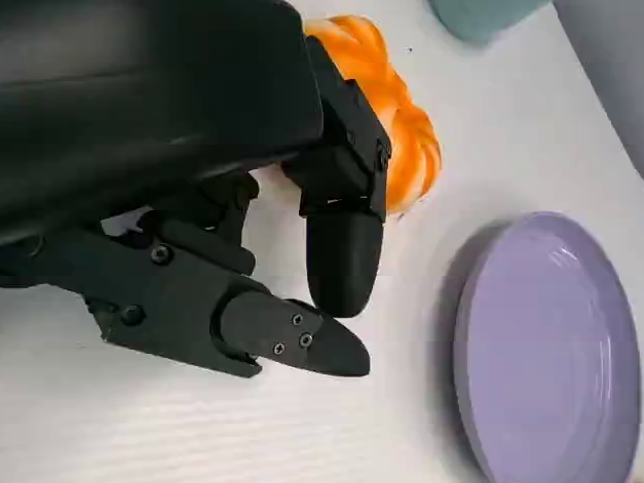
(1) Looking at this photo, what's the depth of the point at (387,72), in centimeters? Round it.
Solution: 20 cm
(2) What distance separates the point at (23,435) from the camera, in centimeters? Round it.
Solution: 14 cm
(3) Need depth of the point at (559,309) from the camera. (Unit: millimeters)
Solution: 298 mm
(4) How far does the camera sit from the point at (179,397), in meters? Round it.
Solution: 0.16 m
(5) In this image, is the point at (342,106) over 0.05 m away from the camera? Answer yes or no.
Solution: Yes
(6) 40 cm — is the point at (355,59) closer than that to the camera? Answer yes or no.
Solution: Yes
